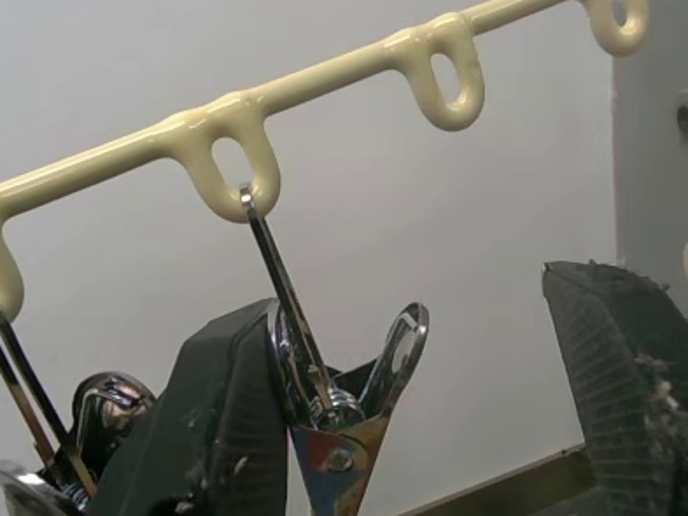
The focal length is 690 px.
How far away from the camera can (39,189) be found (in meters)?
0.111

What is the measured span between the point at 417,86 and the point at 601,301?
6.4 cm

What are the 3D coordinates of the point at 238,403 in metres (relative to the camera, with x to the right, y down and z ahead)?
(-0.012, 0.016, 0.078)

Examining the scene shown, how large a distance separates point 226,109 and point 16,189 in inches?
1.42

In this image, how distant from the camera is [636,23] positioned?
142 millimetres

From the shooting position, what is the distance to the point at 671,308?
78 millimetres

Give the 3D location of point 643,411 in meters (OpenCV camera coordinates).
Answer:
(0.031, 0.016, 0.069)

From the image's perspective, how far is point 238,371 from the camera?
0.082 m

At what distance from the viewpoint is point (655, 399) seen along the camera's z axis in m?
0.068

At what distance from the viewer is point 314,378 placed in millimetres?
106

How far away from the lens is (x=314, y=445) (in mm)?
98

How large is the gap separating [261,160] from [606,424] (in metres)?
0.069

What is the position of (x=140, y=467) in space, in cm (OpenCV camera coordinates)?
(-2.0, 2.1, 6.9)

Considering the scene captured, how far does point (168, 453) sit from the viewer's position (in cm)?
7.0

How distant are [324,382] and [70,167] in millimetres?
54

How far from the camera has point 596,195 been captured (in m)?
0.811

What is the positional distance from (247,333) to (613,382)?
1.81 inches
